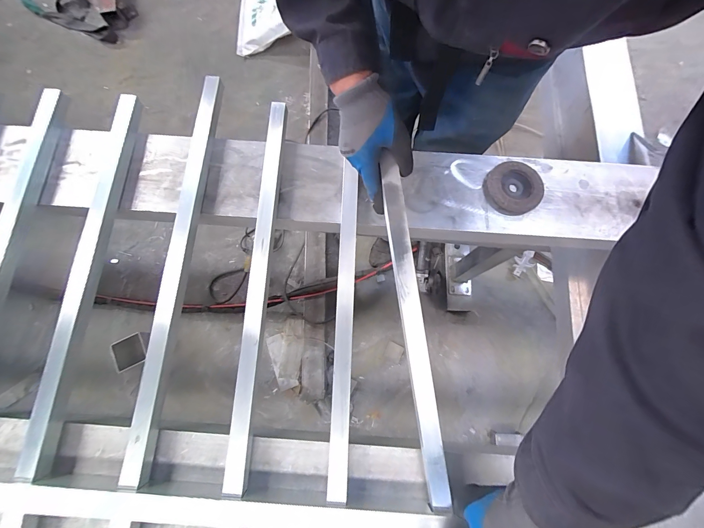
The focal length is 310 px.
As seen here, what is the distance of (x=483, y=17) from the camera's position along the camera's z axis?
0.767 feet

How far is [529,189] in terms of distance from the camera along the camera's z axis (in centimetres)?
54.2

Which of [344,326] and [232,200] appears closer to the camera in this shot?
[344,326]

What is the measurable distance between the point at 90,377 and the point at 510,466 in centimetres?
130.9

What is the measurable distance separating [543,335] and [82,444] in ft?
4.137

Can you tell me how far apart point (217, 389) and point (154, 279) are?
0.504m

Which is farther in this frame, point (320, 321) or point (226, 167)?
point (320, 321)

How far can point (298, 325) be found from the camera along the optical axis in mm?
1141

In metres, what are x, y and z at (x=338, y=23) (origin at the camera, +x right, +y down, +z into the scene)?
(-0.015, -0.274, 0.353)

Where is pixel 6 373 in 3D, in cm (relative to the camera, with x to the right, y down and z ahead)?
(-124.6, 39.4, 111.8)

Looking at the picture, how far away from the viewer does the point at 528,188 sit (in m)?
0.542

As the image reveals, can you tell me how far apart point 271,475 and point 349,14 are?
59.9 centimetres

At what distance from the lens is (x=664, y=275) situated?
19.8 centimetres

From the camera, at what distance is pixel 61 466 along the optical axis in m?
0.439

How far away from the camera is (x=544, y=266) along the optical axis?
46.99 inches

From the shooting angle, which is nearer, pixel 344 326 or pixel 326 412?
pixel 344 326

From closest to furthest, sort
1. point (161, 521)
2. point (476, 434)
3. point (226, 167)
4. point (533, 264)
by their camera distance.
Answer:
point (161, 521)
point (226, 167)
point (476, 434)
point (533, 264)

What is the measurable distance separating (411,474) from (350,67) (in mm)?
545

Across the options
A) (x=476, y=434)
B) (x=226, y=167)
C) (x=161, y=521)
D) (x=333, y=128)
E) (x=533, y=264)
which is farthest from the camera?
(x=333, y=128)

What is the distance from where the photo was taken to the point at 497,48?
0.258 meters

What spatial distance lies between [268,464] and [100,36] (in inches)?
81.23

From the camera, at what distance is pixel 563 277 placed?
0.681 metres

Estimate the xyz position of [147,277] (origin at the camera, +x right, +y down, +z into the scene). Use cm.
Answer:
(-80.0, 5.4, 121.5)
